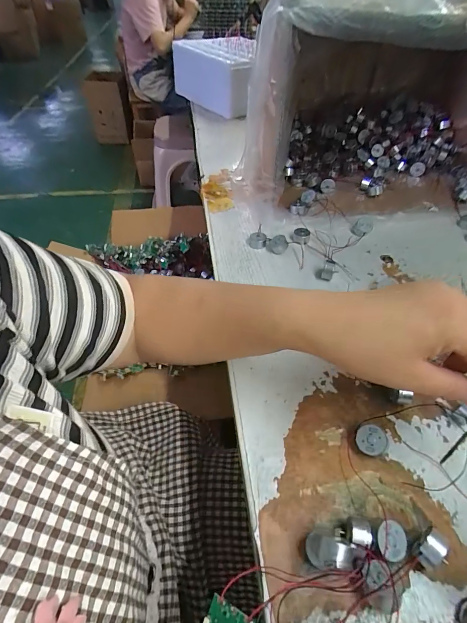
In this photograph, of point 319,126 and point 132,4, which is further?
point 132,4

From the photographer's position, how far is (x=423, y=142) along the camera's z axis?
0.593 m

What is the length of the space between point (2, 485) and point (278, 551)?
0.593 feet

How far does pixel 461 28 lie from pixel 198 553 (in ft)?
2.052

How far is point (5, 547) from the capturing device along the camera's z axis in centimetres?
15.3

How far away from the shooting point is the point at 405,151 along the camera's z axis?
60.0 cm

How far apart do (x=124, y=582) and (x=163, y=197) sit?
69.12 inches

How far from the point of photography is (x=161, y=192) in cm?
173.7

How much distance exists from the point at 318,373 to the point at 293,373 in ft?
0.083

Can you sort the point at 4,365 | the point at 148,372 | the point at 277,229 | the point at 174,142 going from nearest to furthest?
the point at 4,365, the point at 277,229, the point at 148,372, the point at 174,142

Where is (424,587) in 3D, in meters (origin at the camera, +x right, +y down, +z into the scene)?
(0.126, 0.182, 0.216)

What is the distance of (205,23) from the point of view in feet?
5.747

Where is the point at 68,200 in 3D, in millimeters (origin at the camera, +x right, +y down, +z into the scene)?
(-1024, -693, 2040)

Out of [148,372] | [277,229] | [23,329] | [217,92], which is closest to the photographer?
[23,329]

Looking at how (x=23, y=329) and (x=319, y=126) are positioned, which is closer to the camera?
(x=23, y=329)

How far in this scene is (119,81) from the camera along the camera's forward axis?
7.132ft

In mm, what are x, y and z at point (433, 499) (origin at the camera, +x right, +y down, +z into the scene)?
(153, 144, 251)

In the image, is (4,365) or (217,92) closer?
(4,365)

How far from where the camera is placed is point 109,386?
21.83 inches

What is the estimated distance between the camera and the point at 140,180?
75.75 inches

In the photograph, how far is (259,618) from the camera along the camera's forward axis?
18.9cm

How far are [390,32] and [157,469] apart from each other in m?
0.558

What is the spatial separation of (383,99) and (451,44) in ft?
0.962
